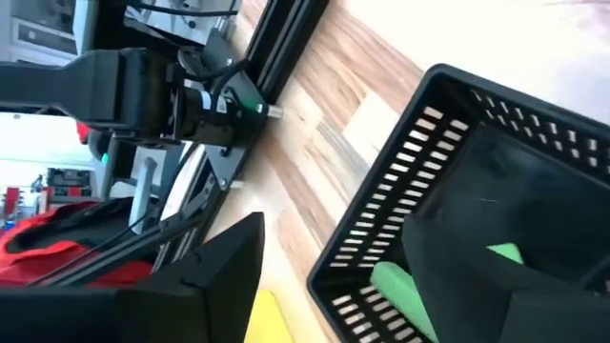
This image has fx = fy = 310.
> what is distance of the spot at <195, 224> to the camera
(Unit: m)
around 0.428 metres
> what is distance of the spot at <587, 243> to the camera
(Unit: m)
around 0.138 metres
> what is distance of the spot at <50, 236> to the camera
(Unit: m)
around 1.109 metres
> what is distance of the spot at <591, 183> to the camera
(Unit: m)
around 0.140 metres
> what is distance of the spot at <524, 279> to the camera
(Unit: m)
around 0.060 metres
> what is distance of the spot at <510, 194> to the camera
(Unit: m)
around 0.164 metres
